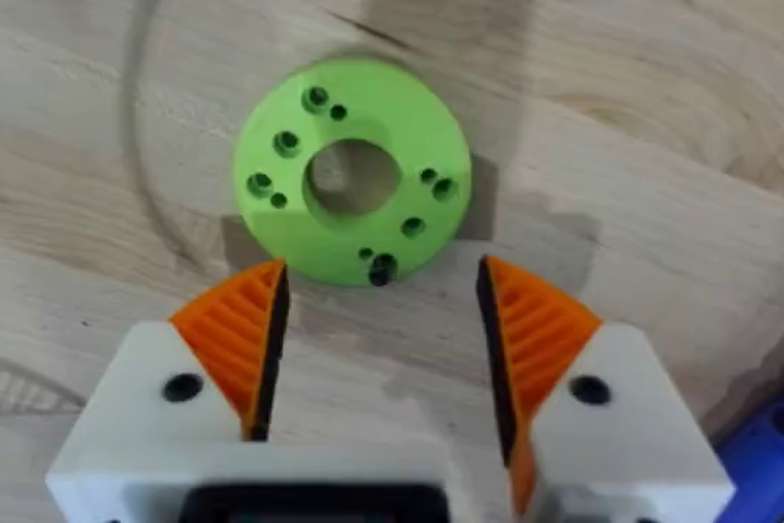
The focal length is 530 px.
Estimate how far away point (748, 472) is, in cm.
25.6
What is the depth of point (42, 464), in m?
0.29
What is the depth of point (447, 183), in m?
0.21
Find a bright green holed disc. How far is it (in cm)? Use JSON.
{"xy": [353, 99], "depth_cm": 18.3}
